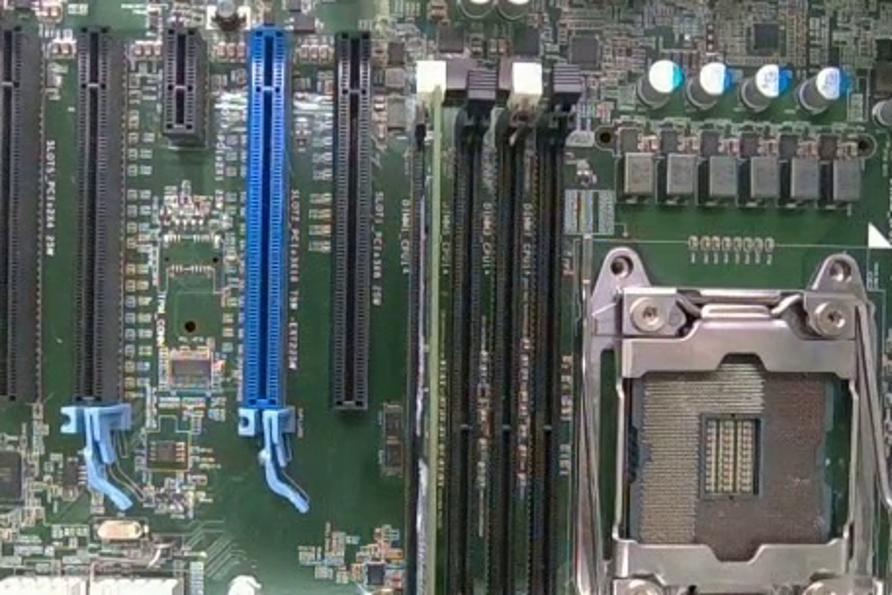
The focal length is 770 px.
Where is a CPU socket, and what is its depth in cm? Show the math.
Pixel: (736, 500)
Opposite edges: (578, 453), (885, 453)
Size in the image = 885 - 578 = 307 px
Actual size ≈ 7.9 cm
Depth = focal length * actual size / size in the image = 770 * 7.9 / 307 = 19.8 cm
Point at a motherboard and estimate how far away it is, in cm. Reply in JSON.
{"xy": [310, 310], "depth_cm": 19.4}
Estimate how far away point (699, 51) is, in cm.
19.5
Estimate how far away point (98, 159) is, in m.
0.189
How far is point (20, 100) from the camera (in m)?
0.185
